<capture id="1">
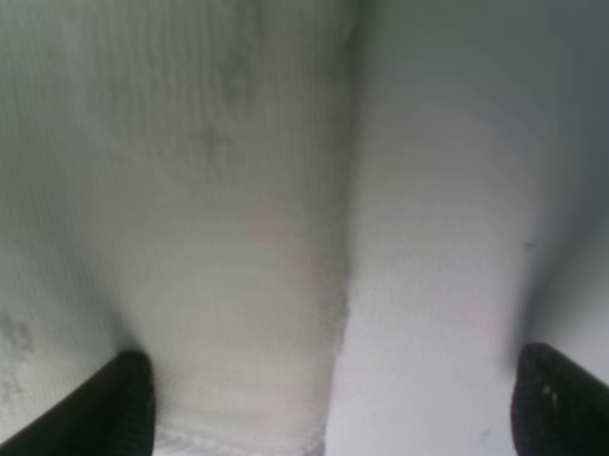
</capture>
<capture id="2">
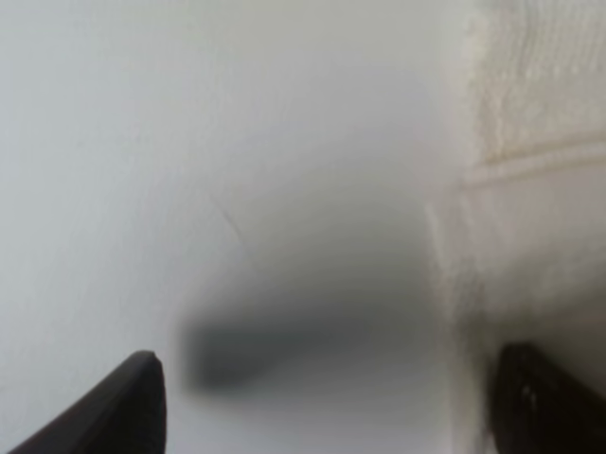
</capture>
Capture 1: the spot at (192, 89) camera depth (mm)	96
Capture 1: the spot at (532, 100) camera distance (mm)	97
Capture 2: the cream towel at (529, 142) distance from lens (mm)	104
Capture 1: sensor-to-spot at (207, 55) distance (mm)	93
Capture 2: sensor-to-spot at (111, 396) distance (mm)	90
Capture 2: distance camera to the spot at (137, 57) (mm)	106
